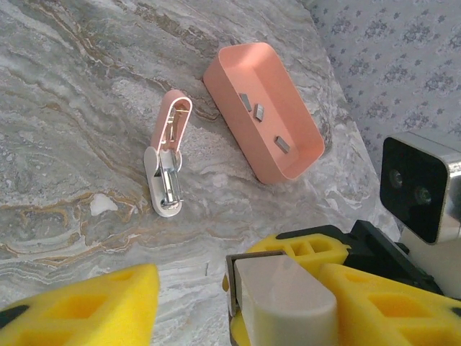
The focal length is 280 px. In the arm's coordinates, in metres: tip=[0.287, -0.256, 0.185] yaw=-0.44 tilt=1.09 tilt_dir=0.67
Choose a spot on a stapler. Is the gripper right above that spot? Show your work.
Stapler: pixel (166, 161)
Spot straight below the gripper: (238, 279)
Gap right in the image ≈ 0.035 m (as if seen from straight overhead; perspective puts the point's pixel left of the landing spot)
Gap up in the image ≈ 0.119 m
Image right, in the arm's axes = (cos(yaw), sin(yaw)) = (cos(-0.44), sin(-0.44)) = (0.905, -0.426)
Image up, in the arm's axes = (-sin(yaw), cos(yaw)) = (0.426, 0.905)
Move = gap right · image right + gap up · image up = 0.035 · (0.905, -0.426) + 0.119 · (0.426, 0.905) = (0.082, 0.093) m
New position = tip + move = (0.287, -0.256) + (0.082, 0.093) = (0.369, -0.163) m
Length of the move = √(0.082² + 0.093²) = 0.124 m
Lined up (within 0.02 m)? 0.124 ≥ 0.02, so no
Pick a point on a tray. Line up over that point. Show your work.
Tray: pixel (232, 122)
Spot straight below the gripper: (238, 279)
Gap right in the image ≈ 0.117 m (as if seen from straight overhead; perspective puts the point's pixel left of the landing spot)
Gap up in the image ≈ 0.205 m
Image right, in the arm's axes = (cos(yaw), sin(yaw)) = (cos(-0.44), sin(-0.44)) = (0.905, -0.426)
Image up, in the arm's axes = (-sin(yaw), cos(yaw)) = (0.426, 0.905)
Move = gap right · image right + gap up · image up = 0.117 · (0.905, -0.426) + 0.205 · (0.426, 0.905) = (0.193, 0.136) m
New position = tip + move = (0.287, -0.256) + (0.193, 0.136) = (0.480, -0.120) m
Length of the move = √(0.193² + 0.136²) = 0.236 m
Already lined up (within 0.02 m)? 0.236 ≥ 0.02, so no
